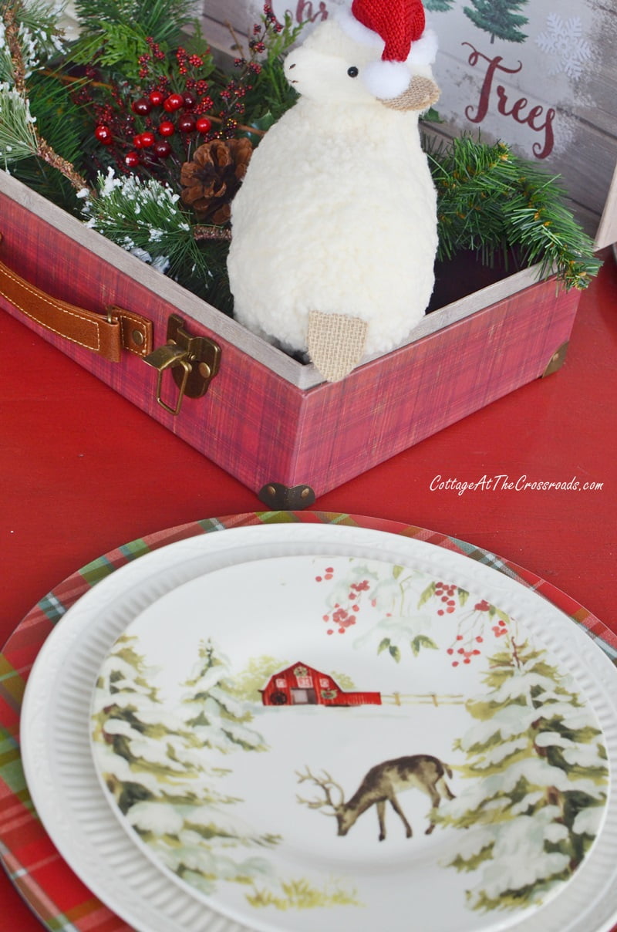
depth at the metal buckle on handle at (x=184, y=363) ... 79.9cm
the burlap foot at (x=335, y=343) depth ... 72.6cm
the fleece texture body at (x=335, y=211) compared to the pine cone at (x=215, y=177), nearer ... The fleece texture body
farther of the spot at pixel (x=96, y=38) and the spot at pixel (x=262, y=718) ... The spot at pixel (x=96, y=38)
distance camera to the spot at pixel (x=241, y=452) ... 80.6cm
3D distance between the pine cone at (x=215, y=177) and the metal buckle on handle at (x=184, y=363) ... 13.2cm
